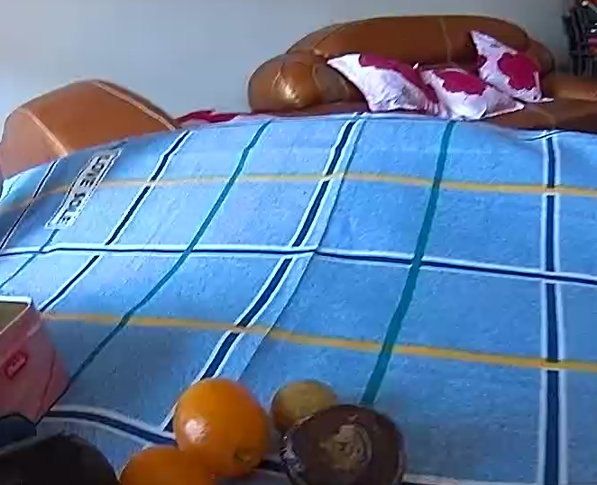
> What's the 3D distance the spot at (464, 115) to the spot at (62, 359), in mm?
About 2313 mm.
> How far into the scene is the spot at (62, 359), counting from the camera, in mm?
Close to 286 mm.
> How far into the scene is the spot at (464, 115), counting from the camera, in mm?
Estimated at 2342 mm.
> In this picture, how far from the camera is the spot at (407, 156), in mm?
392 mm from the camera.
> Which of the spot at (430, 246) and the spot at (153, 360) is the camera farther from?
That's the spot at (430, 246).
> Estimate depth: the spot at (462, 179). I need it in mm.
It's about 366 mm away.
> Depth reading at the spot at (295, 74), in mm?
Its depth is about 2421 mm.
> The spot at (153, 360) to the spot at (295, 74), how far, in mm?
Somewhere around 2301 mm.
